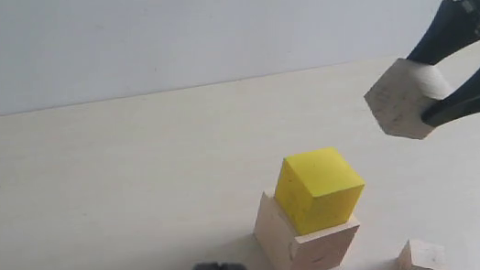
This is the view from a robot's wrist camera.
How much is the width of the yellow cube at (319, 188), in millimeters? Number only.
91
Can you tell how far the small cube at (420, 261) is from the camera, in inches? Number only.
20.1
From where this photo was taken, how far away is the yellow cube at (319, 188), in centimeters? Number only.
43.3
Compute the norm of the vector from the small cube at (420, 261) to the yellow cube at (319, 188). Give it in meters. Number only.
0.174
